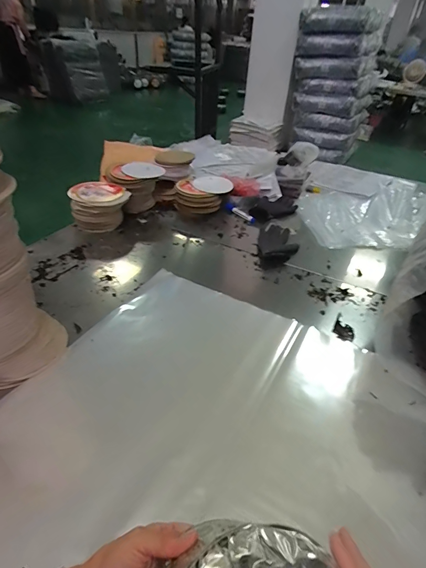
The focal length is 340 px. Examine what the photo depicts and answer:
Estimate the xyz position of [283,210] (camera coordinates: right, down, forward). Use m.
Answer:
(0.247, -0.256, 1.187)

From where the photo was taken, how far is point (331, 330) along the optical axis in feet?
2.49

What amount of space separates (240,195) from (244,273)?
1.294ft

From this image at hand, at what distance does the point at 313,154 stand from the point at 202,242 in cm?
63.0

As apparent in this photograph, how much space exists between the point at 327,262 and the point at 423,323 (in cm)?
33.6

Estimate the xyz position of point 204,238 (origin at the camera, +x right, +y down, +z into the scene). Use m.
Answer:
(-0.026, -0.136, 1.005)

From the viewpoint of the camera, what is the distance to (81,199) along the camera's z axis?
93.2cm

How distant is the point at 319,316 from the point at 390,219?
1.924 feet

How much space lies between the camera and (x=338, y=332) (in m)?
0.73

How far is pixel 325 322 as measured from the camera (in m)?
0.77

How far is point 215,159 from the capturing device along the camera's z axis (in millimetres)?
1482

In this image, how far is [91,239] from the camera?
942 mm

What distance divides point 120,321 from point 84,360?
4.32 inches

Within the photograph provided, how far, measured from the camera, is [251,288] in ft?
2.85

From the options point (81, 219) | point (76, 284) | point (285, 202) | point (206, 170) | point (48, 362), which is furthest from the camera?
point (206, 170)

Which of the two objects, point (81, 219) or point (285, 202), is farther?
point (285, 202)

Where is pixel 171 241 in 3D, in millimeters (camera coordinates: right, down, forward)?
(-119, -123, 984)

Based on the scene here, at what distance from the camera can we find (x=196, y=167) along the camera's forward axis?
57.24 inches

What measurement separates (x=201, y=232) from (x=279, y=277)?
0.946 ft

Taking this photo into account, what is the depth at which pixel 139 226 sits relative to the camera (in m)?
1.04

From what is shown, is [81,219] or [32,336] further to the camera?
[81,219]

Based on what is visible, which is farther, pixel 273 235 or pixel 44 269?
pixel 273 235

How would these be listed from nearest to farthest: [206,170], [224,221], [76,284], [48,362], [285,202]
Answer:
[48,362] → [76,284] → [224,221] → [285,202] → [206,170]
